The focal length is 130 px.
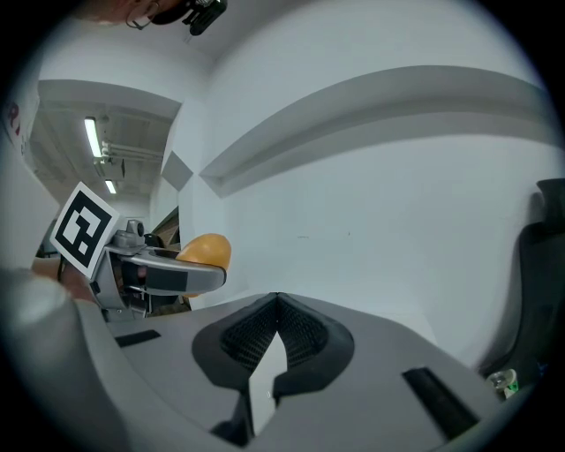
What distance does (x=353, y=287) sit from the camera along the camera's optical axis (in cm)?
40.0

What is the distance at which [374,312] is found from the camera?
35.1 centimetres

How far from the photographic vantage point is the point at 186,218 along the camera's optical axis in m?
0.78

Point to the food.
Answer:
(206, 249)

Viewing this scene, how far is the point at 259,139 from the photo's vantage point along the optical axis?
20.52 inches

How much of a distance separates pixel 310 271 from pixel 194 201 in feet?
2.46

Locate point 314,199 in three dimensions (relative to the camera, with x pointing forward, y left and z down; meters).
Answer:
(0.479, -0.121, -0.098)

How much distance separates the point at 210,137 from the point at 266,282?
0.88 m

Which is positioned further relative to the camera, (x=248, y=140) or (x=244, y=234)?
(x=244, y=234)

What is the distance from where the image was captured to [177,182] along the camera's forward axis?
845mm

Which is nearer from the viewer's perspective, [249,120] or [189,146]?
[249,120]

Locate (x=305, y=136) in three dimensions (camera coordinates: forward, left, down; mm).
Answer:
(488, -95, -369)

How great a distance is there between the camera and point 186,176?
0.76 m

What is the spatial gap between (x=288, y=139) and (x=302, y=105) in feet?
0.63

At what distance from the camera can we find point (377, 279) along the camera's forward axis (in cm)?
35.6

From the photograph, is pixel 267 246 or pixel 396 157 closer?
pixel 396 157

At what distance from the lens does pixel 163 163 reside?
0.74m

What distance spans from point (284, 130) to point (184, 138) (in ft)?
2.26
